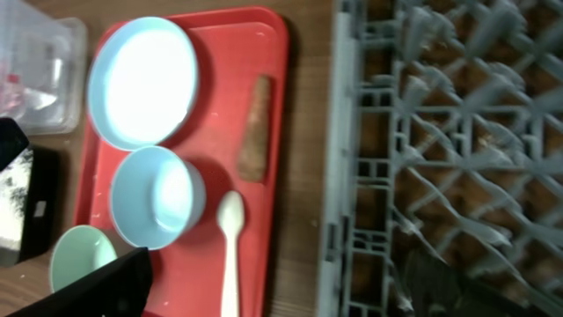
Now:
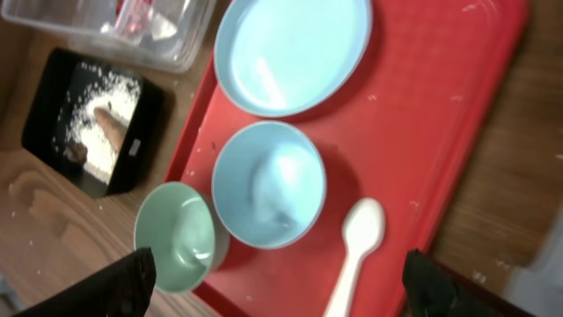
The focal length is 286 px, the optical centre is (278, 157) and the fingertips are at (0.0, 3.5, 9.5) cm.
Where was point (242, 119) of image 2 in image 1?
[127, 157]
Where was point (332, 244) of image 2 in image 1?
[214, 236]
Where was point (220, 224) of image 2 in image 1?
[128, 248]
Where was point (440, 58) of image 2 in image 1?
[251, 73]
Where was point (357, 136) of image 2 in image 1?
[213, 145]
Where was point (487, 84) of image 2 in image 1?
[278, 84]
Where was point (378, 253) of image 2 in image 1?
[246, 230]
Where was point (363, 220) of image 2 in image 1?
[230, 209]
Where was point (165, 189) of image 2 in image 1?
[73, 233]
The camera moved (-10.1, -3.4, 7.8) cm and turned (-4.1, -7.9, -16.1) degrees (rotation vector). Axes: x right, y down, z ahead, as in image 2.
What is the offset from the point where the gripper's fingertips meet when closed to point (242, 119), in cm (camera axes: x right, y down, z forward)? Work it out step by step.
In image 1: (127, 157)
Lens distortion: small
Without the rotation = (127, 157) rotated by (4.1, 7.9, 16.1) degrees = (181, 103)
Shift in x = 181 − 242 = -61 px
Pixels from centre = 181 − 278 = -97 px
Depth = (focal length × move right − pixels from centre × move ahead) / shift = (286 × (-10.1) − (-97) × 7.8) / (-61) = (-2888.6 − (-756.6)) / (-61) = -2132 / (-61) = 35.0 cm
Right of the camera = (x − centre x) × depth / focal length = (242 − 278) × 35.0 / 286 = -4.4 cm
Down from the camera = (y − centre y) × depth / focal length = (119 − 157) × 35.0 / 286 = -4.7 cm
Offset = (right, down, depth) − fingertips = (-4.4, -4.7, 35.0) − (0.0, 3.5, 9.5) = (-4.4, -8.2, 25.5) cm
Between the fingers? no
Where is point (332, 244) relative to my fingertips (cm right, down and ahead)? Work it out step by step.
In image 1: (214, 236)
Lens distortion: small
Without the rotation = (214, 236) rotated by (4.1, 7.9, 16.1) degrees = (239, 198)
Shift in x = 239 − 332 = -93 px
Pixels from centre = 239 − 278 = -39 px
Depth = (focal length × move right − pixels from centre × move ahead) / shift = (286 × (-10.1) − (-39) × 7.8) / (-93) = (-2888.6 − (-304.2)) / (-93) = -2584.4 / (-93) = 27.8 cm
Right of the camera = (x − centre x) × depth / focal length = (332 − 278) × 27.8 / 286 = 5.2 cm
Down from the camera = (y − centre y) × depth / focal length = (244 − 157) × 27.8 / 286 = 8.5 cm
Offset = (right, down, depth) − fingertips = (5.2, 8.5, 27.8) − (0.0, 3.5, 9.5) = (5.2, 5.0, 18.3) cm
Between the fingers? no
